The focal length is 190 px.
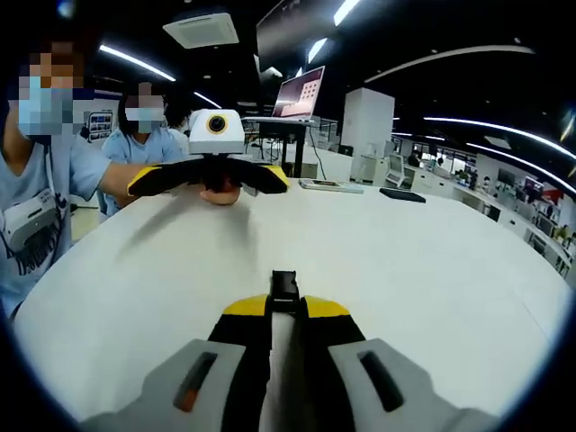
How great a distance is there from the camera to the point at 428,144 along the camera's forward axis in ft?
13.717

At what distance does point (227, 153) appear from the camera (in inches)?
9.65

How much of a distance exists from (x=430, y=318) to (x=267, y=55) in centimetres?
115.3

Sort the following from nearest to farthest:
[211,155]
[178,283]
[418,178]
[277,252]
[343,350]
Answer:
[343,350] < [178,283] < [277,252] < [211,155] < [418,178]

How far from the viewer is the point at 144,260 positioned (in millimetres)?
141

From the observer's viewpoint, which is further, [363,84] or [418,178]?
[363,84]

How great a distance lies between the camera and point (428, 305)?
4.59 inches

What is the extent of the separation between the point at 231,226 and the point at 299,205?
133mm

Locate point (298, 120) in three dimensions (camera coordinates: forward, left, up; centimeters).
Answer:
(61.1, -3.8, 33.2)

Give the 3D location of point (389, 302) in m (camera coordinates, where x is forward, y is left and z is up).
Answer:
(0.126, -0.082, -0.072)

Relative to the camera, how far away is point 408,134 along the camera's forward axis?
4.681 m

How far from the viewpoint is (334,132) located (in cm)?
531.5

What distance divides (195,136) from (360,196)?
0.368 metres

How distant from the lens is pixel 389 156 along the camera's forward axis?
3184 mm

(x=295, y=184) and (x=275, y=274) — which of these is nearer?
(x=275, y=274)

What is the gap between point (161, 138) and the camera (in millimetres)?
615

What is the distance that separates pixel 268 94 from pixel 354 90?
4339 millimetres
